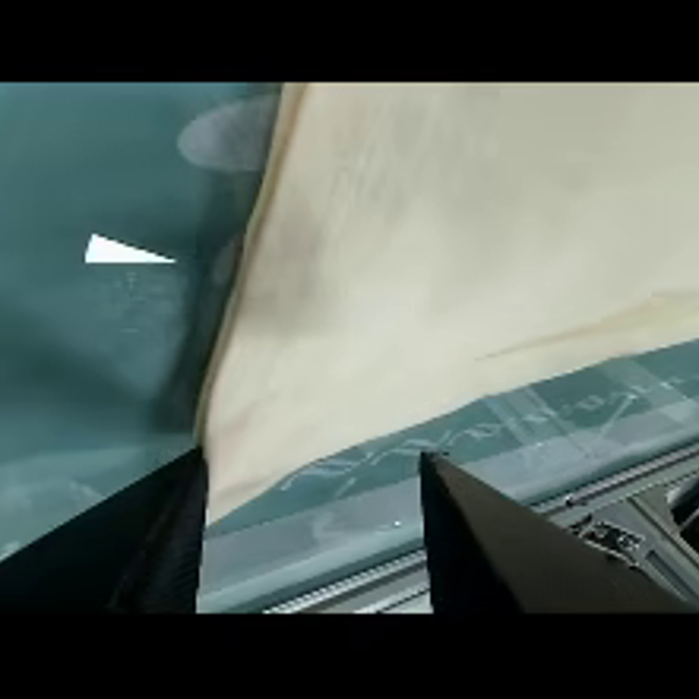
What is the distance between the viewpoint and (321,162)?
137 mm

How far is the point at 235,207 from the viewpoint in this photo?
0.133 meters

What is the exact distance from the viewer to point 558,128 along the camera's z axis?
17.3 centimetres

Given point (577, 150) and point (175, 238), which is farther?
point (577, 150)

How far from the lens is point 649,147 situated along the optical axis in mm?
203

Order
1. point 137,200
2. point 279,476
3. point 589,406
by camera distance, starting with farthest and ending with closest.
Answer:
1. point 589,406
2. point 279,476
3. point 137,200

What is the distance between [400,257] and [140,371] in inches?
2.44

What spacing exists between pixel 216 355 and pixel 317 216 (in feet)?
0.118

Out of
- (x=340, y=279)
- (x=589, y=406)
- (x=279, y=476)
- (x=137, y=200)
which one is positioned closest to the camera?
(x=137, y=200)

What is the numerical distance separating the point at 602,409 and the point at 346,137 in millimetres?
239

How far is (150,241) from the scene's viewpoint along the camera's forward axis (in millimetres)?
127

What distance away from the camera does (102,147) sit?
0.111 meters

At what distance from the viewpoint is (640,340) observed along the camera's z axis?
304 millimetres

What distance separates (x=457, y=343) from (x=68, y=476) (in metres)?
0.110

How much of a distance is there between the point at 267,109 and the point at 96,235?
34mm

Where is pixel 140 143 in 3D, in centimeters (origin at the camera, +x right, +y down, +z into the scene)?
(-3.1, -3.1, 11.4)

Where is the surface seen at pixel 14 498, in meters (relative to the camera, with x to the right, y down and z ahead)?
(-0.068, 0.030, 0.151)

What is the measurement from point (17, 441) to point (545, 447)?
0.239 metres

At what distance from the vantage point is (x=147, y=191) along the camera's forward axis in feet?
0.394

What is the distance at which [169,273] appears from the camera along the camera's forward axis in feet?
0.440

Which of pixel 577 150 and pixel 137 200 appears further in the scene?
pixel 577 150

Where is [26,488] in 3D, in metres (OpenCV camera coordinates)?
(-0.065, 0.028, 0.151)
